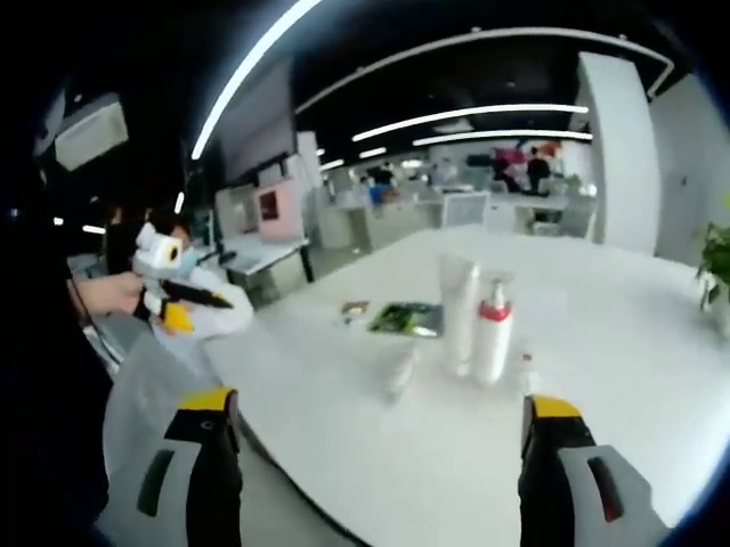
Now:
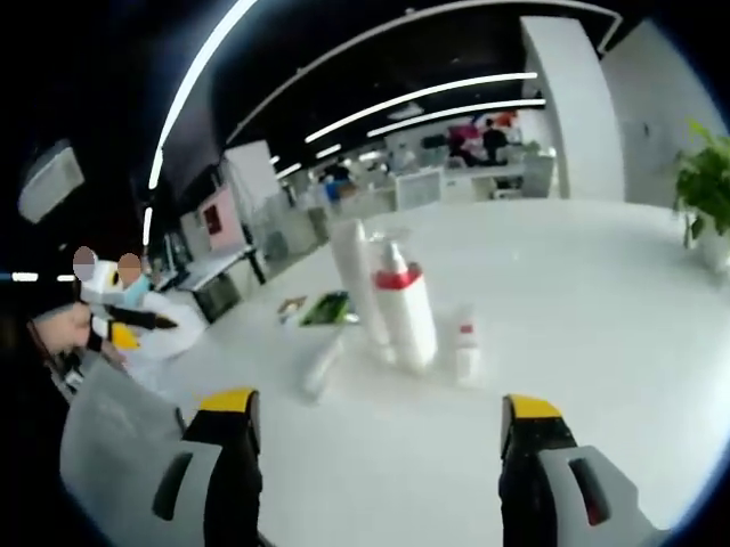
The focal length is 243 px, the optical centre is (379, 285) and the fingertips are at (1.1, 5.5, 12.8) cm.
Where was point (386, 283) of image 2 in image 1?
[485, 314]
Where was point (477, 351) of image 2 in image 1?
[533, 375]
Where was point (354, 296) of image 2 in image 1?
[451, 318]
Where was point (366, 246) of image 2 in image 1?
[478, 281]
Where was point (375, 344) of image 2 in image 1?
[455, 360]
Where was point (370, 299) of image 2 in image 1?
[465, 323]
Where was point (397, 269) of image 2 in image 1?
[497, 305]
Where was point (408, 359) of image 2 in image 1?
[482, 376]
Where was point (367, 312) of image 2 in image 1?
[456, 333]
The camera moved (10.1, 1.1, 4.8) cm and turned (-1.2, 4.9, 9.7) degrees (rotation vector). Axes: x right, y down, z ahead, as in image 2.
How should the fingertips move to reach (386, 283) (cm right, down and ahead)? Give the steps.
Same point in image 1: (485, 314)
Lens distortion: too large to triangulate
Depth by eye ≈ 22.7 cm
Right of the camera = (x − centre x) × depth ÷ focal length = (386 − 379) × 22.7 ÷ 243 = 0.7 cm
Down from the camera = (y − centre y) × depth ÷ focal length = (283 − 285) × 22.7 ÷ 243 = -0.2 cm
From the fingertips = (right, down, depth) − fingertips = (0.7, -0.2, 22.7) − (1.1, 5.5, 12.8) = (-0.4, -5.7, 9.9) cm
Between the fingers? no
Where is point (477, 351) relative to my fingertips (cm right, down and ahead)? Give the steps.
Same point in image 1: (533, 375)
Lens distortion: too large to triangulate
Depth by eye ≈ 27.0 cm
Right of the camera ≈ 11.9 cm
Down from the camera ≈ 8.0 cm
From the fingertips = (right, down, depth) − fingertips = (11.9, 8.0, 27.0) − (1.1, 5.5, 12.8) = (10.8, 2.5, 14.2) cm
Between the fingers? no
